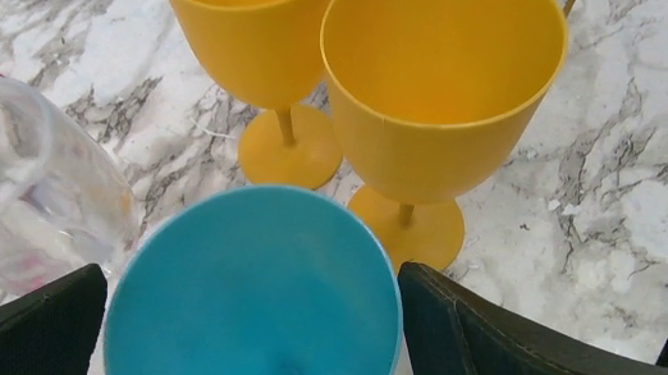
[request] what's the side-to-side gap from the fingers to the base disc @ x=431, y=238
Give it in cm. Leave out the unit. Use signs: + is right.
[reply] +10.4
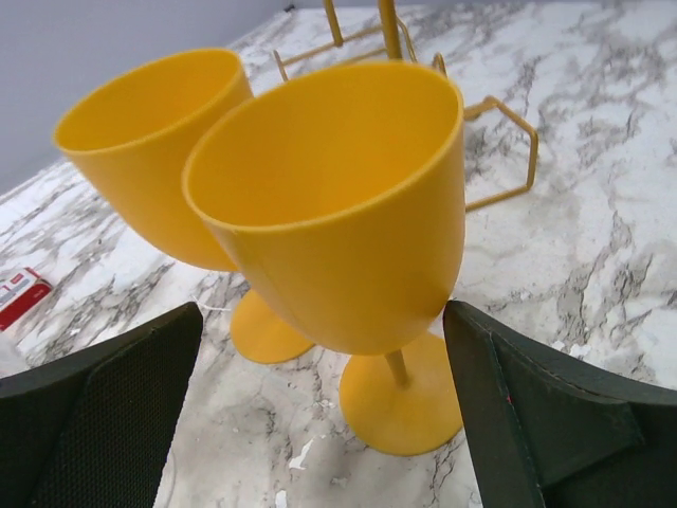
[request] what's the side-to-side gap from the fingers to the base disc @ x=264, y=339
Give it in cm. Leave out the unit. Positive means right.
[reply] -4.4
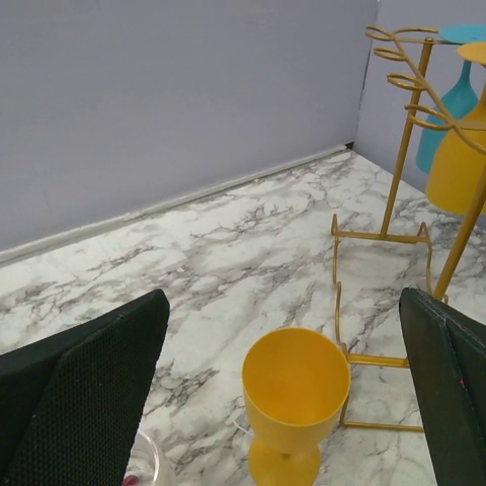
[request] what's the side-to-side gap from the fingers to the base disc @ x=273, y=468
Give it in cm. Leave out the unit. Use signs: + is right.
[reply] -2.2
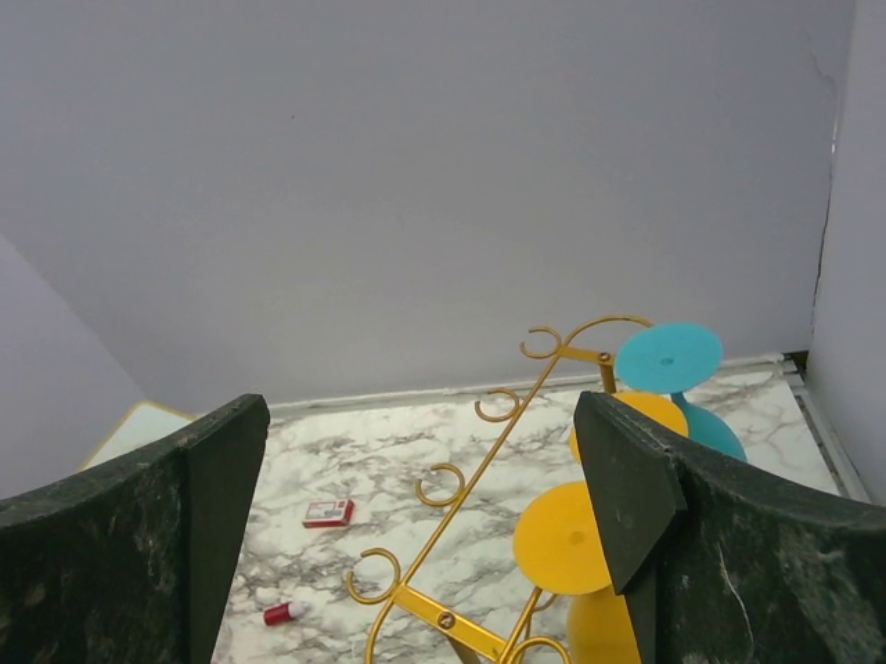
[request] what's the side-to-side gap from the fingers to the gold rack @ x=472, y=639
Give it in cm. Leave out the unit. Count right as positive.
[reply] +2.1
